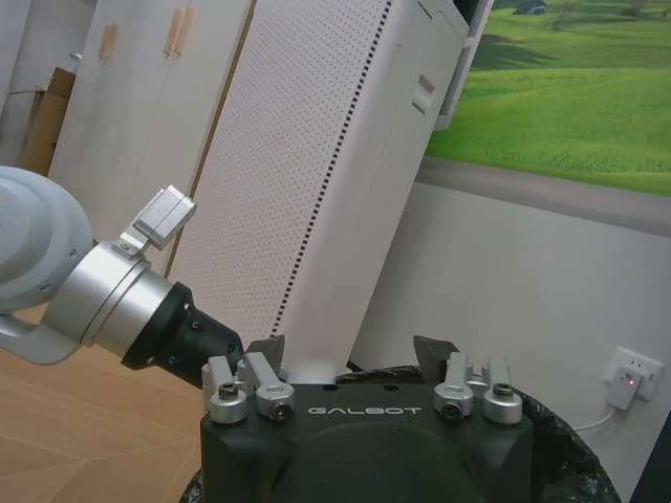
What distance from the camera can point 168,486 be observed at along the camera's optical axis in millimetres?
656

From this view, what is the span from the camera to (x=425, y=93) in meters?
0.987

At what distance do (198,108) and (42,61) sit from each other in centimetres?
166.2

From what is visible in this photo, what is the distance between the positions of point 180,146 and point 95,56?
1228 mm

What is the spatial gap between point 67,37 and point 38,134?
0.593 meters

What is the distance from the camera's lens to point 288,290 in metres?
0.909

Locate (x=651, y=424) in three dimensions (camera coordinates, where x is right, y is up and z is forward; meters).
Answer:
(0.664, -0.352, 0.845)

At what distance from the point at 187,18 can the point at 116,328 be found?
1.541m

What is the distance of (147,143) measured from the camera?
4.953ft

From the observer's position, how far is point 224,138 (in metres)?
1.183

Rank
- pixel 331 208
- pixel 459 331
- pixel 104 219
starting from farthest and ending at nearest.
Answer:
pixel 104 219
pixel 459 331
pixel 331 208

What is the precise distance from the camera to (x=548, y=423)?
252 millimetres

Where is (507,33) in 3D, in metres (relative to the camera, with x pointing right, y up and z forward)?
(0.518, 0.649, 1.188)

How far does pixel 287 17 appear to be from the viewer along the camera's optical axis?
107.2cm

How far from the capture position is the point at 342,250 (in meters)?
0.953

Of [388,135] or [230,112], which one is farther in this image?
[230,112]

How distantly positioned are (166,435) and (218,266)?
17.53 inches

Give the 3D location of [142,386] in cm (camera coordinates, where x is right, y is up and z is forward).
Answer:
(-42.0, -29.3, 91.2)

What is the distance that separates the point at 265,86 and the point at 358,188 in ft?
1.352

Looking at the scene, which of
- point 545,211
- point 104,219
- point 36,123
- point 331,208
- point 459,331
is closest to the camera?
point 331,208

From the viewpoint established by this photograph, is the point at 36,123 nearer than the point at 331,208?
No

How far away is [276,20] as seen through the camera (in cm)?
110.7

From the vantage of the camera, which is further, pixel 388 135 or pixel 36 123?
pixel 36 123
